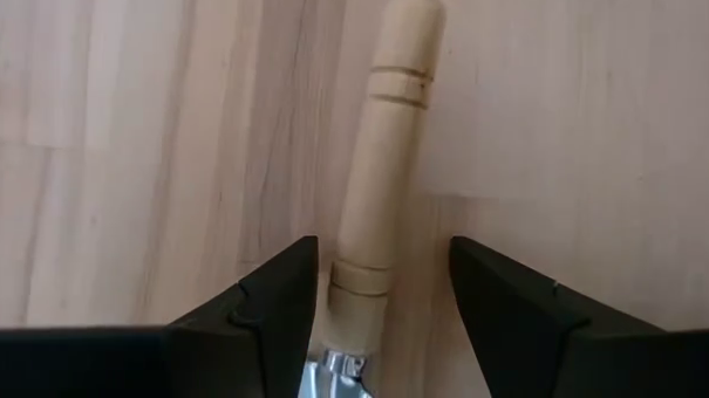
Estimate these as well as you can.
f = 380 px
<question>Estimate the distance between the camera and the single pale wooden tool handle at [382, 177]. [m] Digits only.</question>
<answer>0.097</answer>
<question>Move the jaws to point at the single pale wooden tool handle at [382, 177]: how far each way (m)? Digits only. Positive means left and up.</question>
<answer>[0.002, 0.026]</answer>
